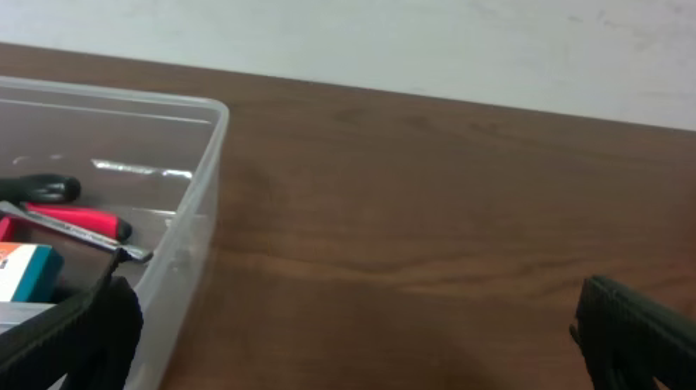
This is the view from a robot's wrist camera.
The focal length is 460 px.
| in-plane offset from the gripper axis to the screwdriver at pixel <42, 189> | 22cm left; 9cm down |
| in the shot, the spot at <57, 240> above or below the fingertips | above |
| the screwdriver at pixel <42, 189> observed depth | 32cm |
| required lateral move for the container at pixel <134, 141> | left |
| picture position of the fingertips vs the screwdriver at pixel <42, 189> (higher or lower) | lower |
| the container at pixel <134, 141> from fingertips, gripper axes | 16cm left; 6cm down; 23cm forward |
